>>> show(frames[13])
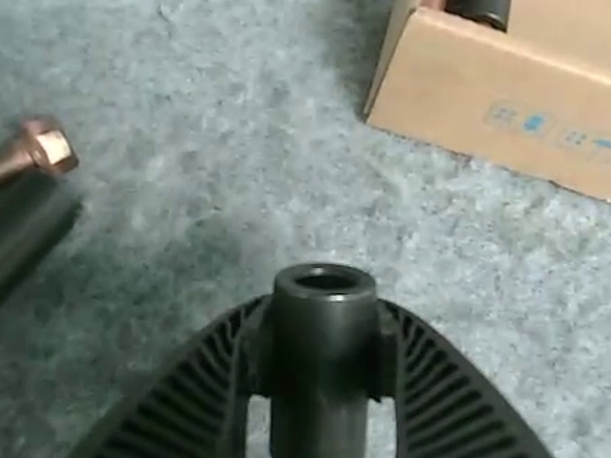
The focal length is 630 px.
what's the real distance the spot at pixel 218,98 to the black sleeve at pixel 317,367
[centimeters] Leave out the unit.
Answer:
11.4
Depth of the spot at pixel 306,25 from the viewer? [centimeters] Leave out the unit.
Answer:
21.9
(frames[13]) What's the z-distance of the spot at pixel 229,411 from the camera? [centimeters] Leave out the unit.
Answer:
9.7
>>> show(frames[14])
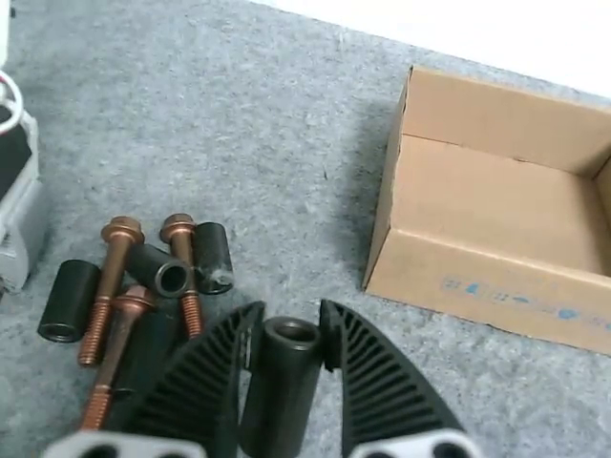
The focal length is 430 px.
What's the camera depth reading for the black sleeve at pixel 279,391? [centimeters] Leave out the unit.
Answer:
12.0
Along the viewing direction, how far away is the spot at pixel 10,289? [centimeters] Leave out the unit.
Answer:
20.5
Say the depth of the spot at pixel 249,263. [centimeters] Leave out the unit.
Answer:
23.4
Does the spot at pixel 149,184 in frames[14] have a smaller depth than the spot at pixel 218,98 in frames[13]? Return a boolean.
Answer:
False
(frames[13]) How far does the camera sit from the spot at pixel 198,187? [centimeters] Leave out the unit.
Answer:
18.8
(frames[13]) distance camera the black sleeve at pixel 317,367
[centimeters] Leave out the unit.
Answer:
11.4
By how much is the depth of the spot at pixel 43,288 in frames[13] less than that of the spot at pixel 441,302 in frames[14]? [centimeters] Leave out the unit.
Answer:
4.9
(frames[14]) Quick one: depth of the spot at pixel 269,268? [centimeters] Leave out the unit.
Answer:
23.3
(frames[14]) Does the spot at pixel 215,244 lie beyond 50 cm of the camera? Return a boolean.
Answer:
False
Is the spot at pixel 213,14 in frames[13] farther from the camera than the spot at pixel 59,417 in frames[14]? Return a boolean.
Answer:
True
